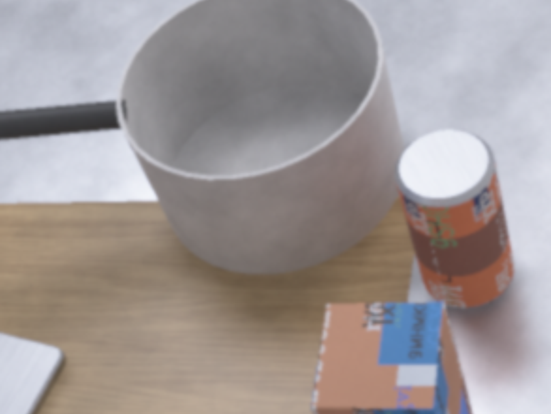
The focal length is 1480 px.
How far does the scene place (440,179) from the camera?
968 mm

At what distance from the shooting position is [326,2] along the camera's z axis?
1135 millimetres

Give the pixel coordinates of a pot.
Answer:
(239,115)

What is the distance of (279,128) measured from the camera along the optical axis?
1.196 meters

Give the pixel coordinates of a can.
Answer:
(456,217)

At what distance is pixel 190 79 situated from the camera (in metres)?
1.188

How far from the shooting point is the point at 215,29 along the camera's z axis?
1171mm

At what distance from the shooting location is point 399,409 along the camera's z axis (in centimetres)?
78.5
